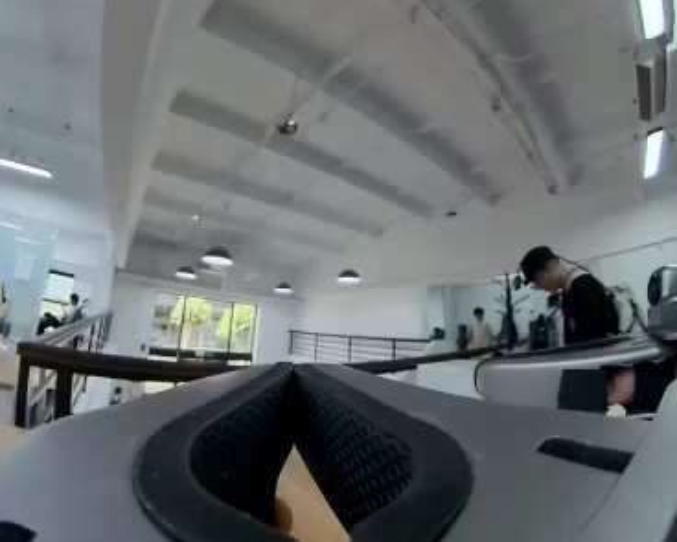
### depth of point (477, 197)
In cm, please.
It's 507.6 cm away.

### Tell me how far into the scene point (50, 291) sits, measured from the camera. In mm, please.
I'd say 3737 mm.

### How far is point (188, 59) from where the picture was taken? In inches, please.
Close to 83.5 in.

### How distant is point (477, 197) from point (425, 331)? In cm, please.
Around 298.0 cm.

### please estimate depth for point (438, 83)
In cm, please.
Depth: 260.0 cm.

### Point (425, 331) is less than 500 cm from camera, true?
No.

